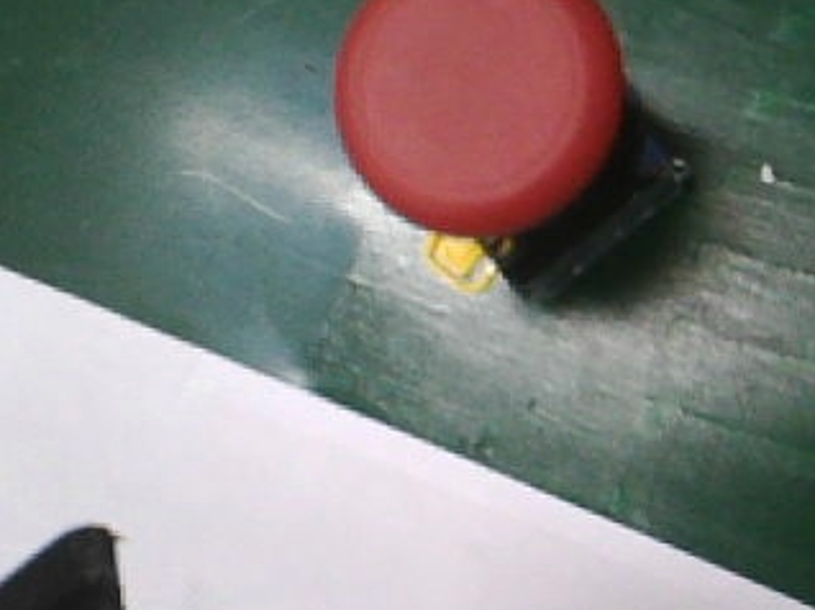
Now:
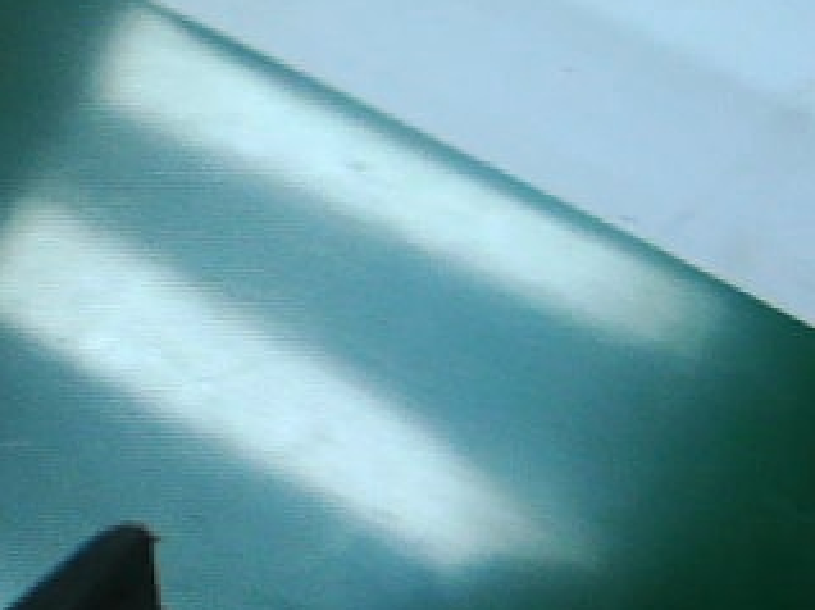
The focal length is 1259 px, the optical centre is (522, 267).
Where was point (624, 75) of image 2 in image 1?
out of view
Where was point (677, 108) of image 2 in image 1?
out of view
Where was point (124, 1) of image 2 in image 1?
out of view
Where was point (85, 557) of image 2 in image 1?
on the gripper
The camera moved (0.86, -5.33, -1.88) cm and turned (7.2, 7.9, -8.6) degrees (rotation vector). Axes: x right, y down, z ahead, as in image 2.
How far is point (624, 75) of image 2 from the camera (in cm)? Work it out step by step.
In image 1: out of view, so can't triangulate
Depth ~ 34.9 cm
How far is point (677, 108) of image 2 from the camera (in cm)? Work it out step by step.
In image 1: out of view, so can't triangulate
Depth ~ 34.6 cm
